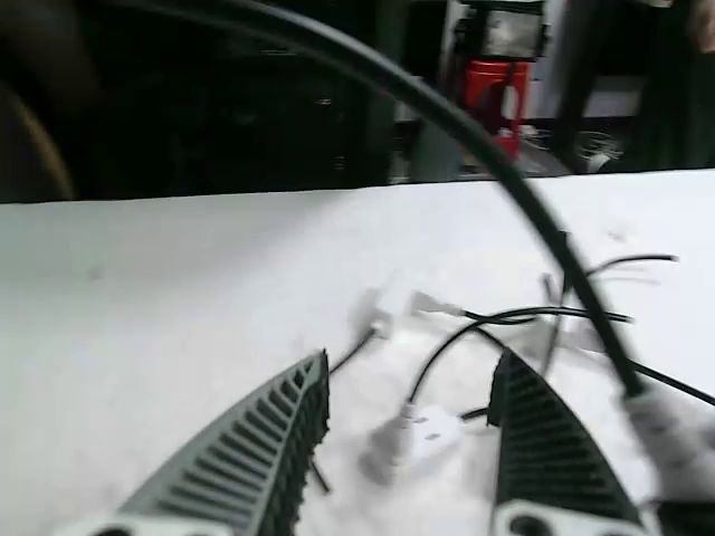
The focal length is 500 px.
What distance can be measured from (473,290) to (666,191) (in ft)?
1.02

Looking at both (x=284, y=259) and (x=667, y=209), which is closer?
(x=284, y=259)

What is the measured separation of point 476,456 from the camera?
0.30 meters

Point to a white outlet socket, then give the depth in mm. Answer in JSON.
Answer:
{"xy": [419, 437], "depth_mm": 287}

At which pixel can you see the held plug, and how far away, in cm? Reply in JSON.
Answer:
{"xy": [670, 441], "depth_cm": 12.2}

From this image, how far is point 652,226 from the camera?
51.2 cm

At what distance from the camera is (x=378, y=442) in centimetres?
28.2

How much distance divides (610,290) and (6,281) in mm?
496

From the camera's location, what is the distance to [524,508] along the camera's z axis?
0.249 ft

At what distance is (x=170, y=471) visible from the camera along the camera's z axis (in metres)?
0.09

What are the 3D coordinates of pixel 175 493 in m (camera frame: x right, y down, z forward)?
(-0.030, 0.037, 0.084)

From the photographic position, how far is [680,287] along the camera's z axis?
43.5cm

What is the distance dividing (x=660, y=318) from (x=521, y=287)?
10.8 cm

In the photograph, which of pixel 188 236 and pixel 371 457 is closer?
pixel 371 457

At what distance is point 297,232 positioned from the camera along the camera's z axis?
47.9cm

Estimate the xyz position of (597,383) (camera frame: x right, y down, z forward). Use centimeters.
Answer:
(16.4, 7.8, 34.7)

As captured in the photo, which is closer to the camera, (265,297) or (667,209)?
(265,297)

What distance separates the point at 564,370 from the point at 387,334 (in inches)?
4.98

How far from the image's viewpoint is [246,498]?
83mm
